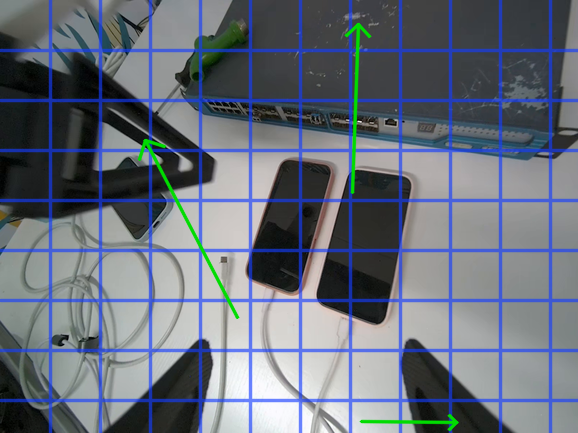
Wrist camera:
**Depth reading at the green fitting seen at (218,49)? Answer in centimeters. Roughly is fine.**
36 centimetres.

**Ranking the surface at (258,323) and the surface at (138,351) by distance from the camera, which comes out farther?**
The surface at (138,351).

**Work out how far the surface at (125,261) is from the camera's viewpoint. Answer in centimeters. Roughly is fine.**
38 centimetres.

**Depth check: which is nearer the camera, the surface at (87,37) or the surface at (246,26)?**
The surface at (246,26).

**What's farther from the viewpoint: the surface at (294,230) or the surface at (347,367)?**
The surface at (294,230).

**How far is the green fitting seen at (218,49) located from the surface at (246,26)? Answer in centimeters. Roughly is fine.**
5 centimetres.

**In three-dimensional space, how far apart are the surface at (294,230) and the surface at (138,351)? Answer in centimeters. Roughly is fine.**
25 centimetres.

